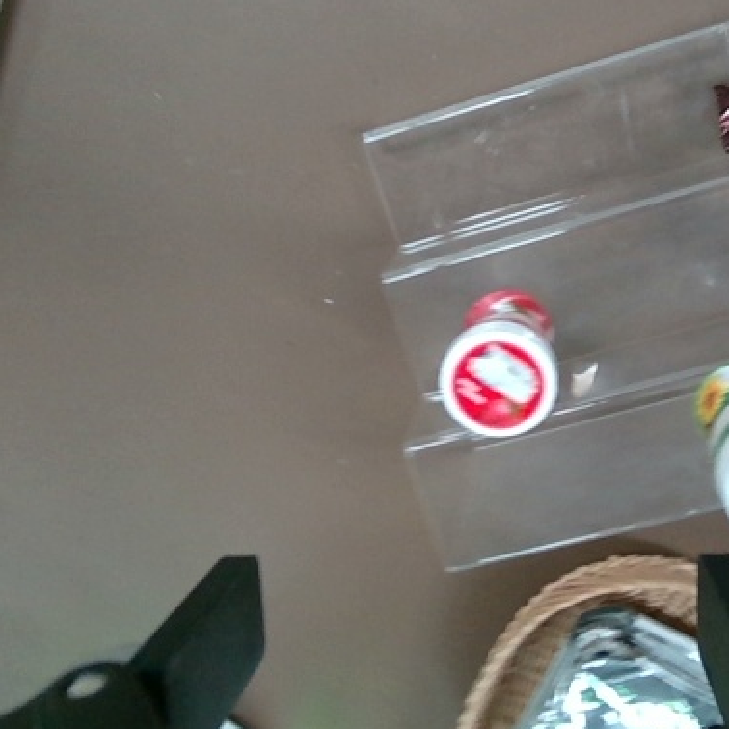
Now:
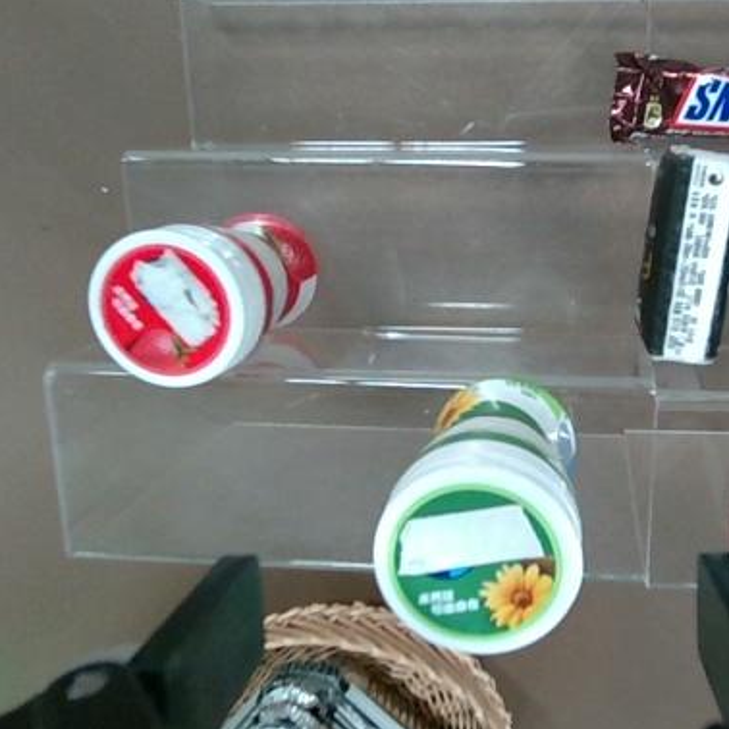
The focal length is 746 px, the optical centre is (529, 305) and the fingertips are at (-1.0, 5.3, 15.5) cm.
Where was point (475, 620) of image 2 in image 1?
out of view
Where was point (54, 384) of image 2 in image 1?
[416, 457]
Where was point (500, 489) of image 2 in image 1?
out of view
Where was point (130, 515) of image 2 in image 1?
[484, 533]
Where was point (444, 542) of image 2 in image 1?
out of view
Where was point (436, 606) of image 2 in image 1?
out of view
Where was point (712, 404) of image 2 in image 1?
out of view
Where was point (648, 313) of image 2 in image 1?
out of view
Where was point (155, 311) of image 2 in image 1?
[491, 388]
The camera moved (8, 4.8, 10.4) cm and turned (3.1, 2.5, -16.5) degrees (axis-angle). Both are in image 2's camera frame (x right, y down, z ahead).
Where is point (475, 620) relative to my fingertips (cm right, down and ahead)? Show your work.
Match in image 1: out of view, so can't triangulate
Depth by eye ≈ 19.5 cm
Right of the camera = (x - centre x) × depth / focal length = (475 - 529) × 19.5 / 746 = -1.4 cm
Down from the camera = (y - centre y) × depth / focal length = (620 - 305) × 19.5 / 746 = 8.2 cm
Offset = (right, down, depth) - fingertips = (-1.4, 8.2, 19.5) - (-1.0, 5.3, 15.5) = (-0.4, 2.9, 4.0) cm
Between the fingers? no
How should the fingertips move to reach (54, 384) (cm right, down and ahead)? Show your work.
Match in image 1: (416, 457)
Lens distortion: small
Corrected for the turn = (416, 457) rotated by (-3.1, -2.5, 16.5) degrees = (336, 456)
Parallax in x = 336 - 54 = 282 px
Pixels from centre = 336 - 529 = -193 px
Depth = (focal length × move right - pixels from centre × move ahead) / parallax = (746 × 8 - (-193) × 10.4) / 282 = (5968 - (-2007.2)) / 282 = 7975.2 / 282 = 28.3 cm
Right of the camera ≈ -18.2 cm
Down from the camera ≈ 3.0 cm
Offset = (right, down, depth) - fingertips = (-18.2, 3.0, 28.3) - (-1.0, 5.3, 15.5) = (-17.2, -2.3, 12.8) cm
Between the fingers? no
